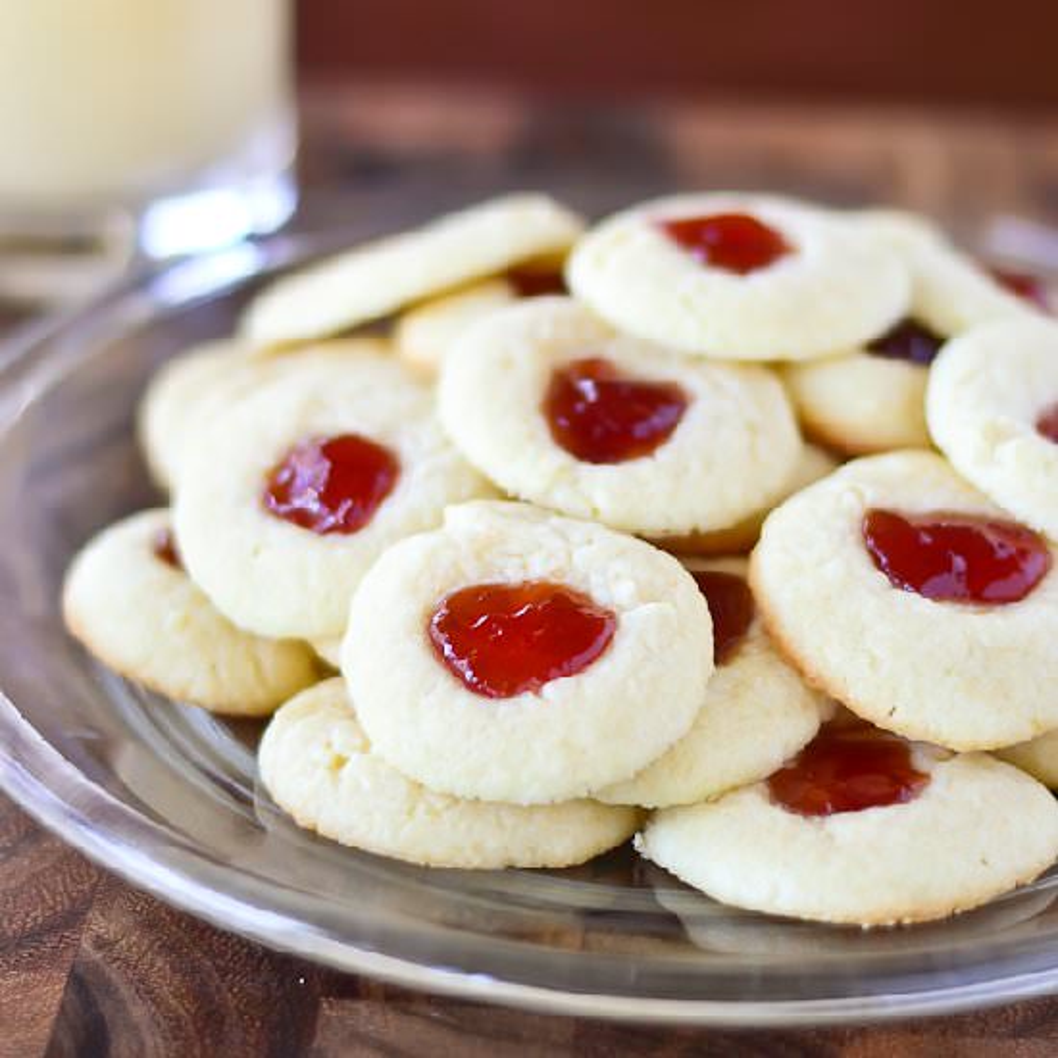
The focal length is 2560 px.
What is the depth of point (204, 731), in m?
0.35
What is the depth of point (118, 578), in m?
0.36
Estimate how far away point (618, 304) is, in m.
0.36
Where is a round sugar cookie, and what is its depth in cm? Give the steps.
Location: (408, 810)
Edge pixels: (262, 749), (628, 837)
Size in pixels = √((628 - 262)² + (837 - 749)²) = 376 px
Real size ≈ 4.7 cm
Distance = focal length × real size / size in pixels = 2560 × 4.7 / 376 = 32.0 cm
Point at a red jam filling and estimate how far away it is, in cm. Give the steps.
Location: (518, 635)
Edge pixels: (431, 641), (616, 628)
Size in pixels = √((616 - 431)² + (641 - 628)²) = 185 px
Real size ≈ 2.3 cm
Distance = focal length × real size / size in pixels = 2560 × 2.3 / 185 = 31.8 cm
